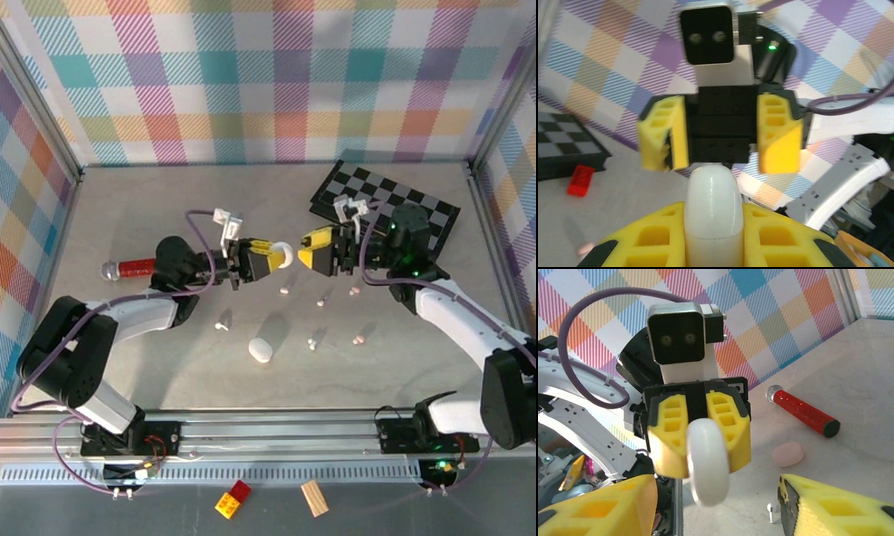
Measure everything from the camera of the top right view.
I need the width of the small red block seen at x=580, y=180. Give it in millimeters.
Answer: 32 mm.
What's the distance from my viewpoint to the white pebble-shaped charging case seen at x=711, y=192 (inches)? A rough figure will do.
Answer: 3 in.
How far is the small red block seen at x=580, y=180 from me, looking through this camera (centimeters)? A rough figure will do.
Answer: 41 cm.
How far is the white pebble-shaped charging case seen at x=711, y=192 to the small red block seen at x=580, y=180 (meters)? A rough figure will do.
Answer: 0.42 m.
